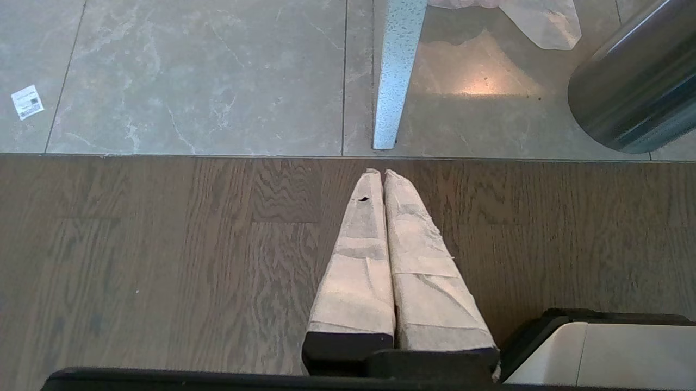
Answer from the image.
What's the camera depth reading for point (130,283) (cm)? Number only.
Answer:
66.4
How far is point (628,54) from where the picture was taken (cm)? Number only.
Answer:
58.4
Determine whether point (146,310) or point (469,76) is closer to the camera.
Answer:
point (146,310)
